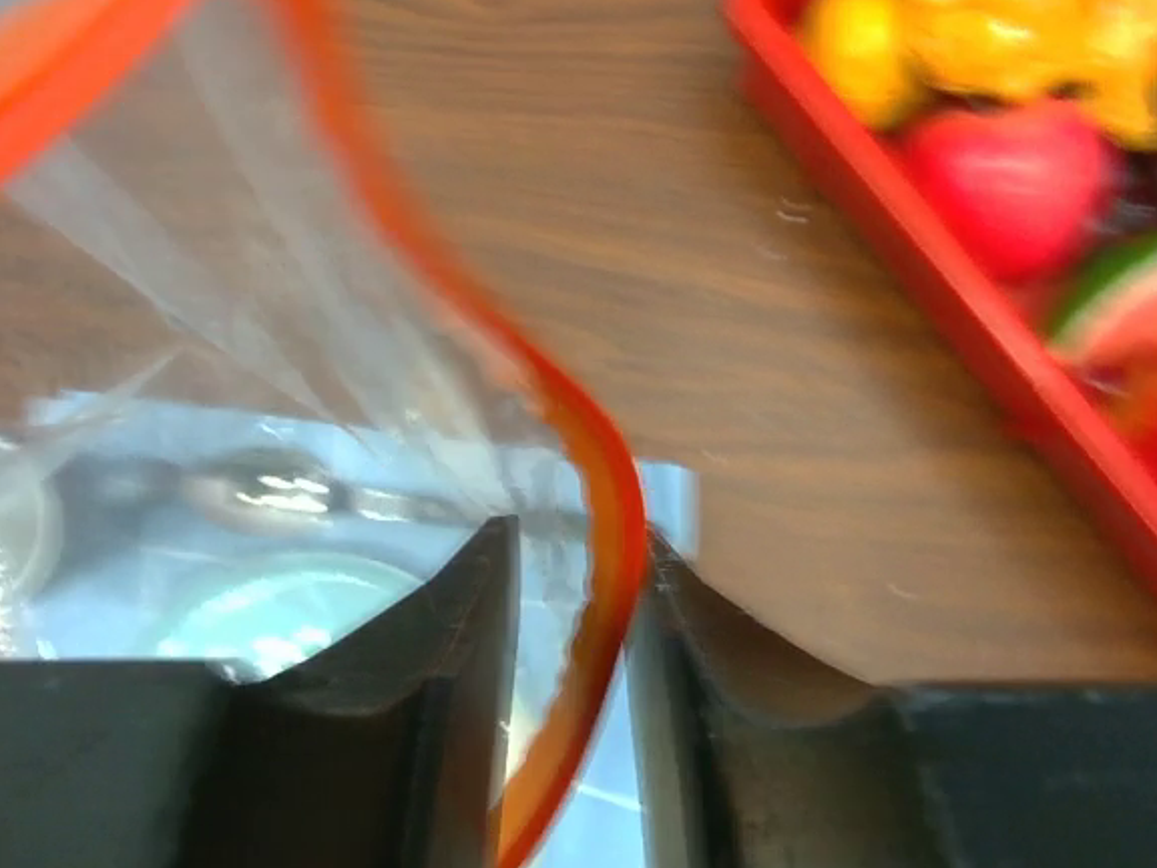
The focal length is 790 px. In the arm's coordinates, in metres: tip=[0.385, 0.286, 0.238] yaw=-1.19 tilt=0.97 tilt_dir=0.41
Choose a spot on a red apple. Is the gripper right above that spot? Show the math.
Red apple: pixel (1015, 181)
Spot straight below the gripper: (589, 517)
Gap right in the picture ~ 0.160 m
Gap up in the picture ~ 0.125 m
Picture right, in the arm's axes = (cos(yaw), sin(yaw)) = (cos(-1.19), sin(-1.19)) = (0.372, -0.928)
Picture up, in the arm's axes = (-sin(yaw), cos(yaw)) = (0.928, 0.372)
Move = gap right * picture right + gap up * picture up = 0.160 * (0.372, -0.928) + 0.125 * (0.928, 0.372) = (0.176, -0.102) m
Target = tip + move = (0.385, 0.286) + (0.176, -0.102) = (0.561, 0.184) m
Distance to move = sqrt(0.176**2 + (-0.102)**2) = 0.203 m
Lined up (within 0.02 m)? 0.203 >= 0.02, so no
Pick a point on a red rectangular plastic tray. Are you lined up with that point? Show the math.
Red rectangular plastic tray: pixel (850, 163)
Spot straight below the gripper: (589, 517)
Gap right in the picture ~ 0.098 m
Gap up in the picture ~ 0.131 m
Picture right, in the arm's axes = (cos(yaw), sin(yaw)) = (cos(-1.19), sin(-1.19)) = (0.372, -0.928)
Picture up, in the arm's axes = (-sin(yaw), cos(yaw)) = (0.928, 0.372)
Move = gap right * picture right + gap up * picture up = 0.098 * (0.372, -0.928) + 0.131 * (0.928, 0.372) = (0.158, -0.042) m
Target = tip + move = (0.385, 0.286) + (0.158, -0.042) = (0.543, 0.244) m
Distance to move = sqrt(0.158**2 + (-0.042)**2) = 0.163 m
Lined up (within 0.02 m)? 0.163 >= 0.02, so no
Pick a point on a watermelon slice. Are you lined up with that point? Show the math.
Watermelon slice: pixel (1131, 308)
Spot straight below the gripper: (589, 517)
Gap right in the picture ~ 0.227 m
Gap up in the picture ~ 0.088 m
Picture right, in the arm's axes = (cos(yaw), sin(yaw)) = (cos(-1.19), sin(-1.19)) = (0.372, -0.928)
Picture up, in the arm's axes = (-sin(yaw), cos(yaw)) = (0.928, 0.372)
Move = gap right * picture right + gap up * picture up = 0.227 * (0.372, -0.928) + 0.088 * (0.928, 0.372) = (0.166, -0.178) m
Target = tip + move = (0.385, 0.286) + (0.166, -0.178) = (0.551, 0.108) m
Distance to move = sqrt(0.166**2 + (-0.178)**2) = 0.243 m
Lined up (within 0.02 m)? 0.243 >= 0.02, so no
